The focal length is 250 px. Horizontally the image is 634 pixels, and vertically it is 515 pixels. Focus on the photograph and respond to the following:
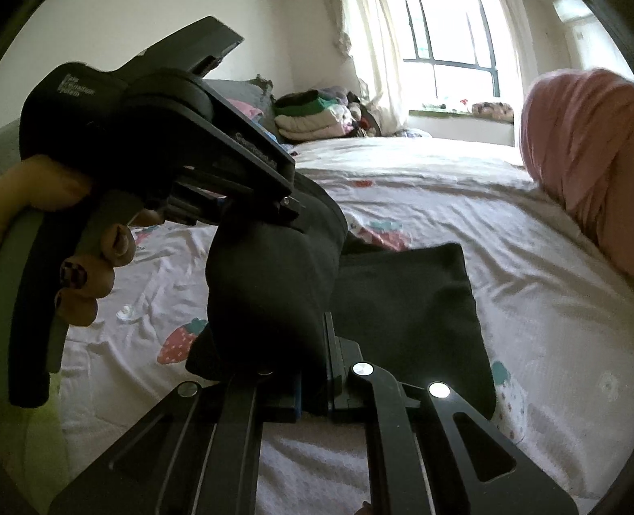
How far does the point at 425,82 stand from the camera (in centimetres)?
235.0

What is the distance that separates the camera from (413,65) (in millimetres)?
2284

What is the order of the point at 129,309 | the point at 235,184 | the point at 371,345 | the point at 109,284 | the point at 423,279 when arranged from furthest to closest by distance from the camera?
1. the point at 129,309
2. the point at 423,279
3. the point at 371,345
4. the point at 235,184
5. the point at 109,284

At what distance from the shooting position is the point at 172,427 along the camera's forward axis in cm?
4.8

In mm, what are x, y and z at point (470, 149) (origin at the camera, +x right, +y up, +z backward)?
(820, 574, -1047)

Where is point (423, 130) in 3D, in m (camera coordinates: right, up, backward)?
(1.141, 1.364, -2.242)

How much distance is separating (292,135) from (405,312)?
5.923ft

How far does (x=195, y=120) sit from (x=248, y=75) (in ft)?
7.425

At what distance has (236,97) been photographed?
1.308 metres

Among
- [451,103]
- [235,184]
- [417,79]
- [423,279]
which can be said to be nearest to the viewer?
[235,184]

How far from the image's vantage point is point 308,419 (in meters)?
0.149

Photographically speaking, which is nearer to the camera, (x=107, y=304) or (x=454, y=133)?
(x=107, y=304)

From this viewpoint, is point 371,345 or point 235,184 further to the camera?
point 371,345

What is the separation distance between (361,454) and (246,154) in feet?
0.585

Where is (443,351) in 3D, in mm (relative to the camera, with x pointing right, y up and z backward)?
(98, -72, -165)

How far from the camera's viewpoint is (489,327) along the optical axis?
0.625ft

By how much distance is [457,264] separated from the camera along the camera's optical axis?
0.244 metres

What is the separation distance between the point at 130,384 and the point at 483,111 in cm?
309.5

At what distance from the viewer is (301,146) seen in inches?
57.35

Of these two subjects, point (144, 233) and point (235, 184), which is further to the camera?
point (144, 233)

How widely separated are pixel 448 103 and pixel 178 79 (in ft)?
10.193

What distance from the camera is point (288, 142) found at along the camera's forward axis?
5.760 ft

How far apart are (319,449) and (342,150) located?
123.2cm
